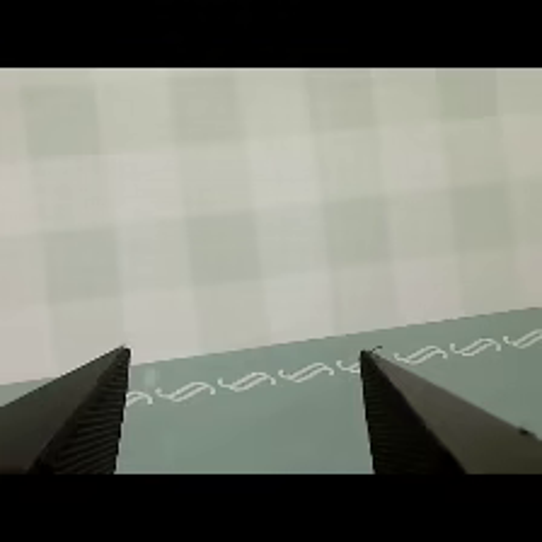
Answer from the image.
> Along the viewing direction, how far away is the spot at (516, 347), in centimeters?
35.1 cm
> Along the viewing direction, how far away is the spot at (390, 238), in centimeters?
33.7 cm
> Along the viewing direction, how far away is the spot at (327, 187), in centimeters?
33.1 cm
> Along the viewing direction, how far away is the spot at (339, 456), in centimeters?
33.7 cm
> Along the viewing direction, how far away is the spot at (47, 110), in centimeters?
30.8 cm
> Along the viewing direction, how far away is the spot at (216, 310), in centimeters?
32.4 cm
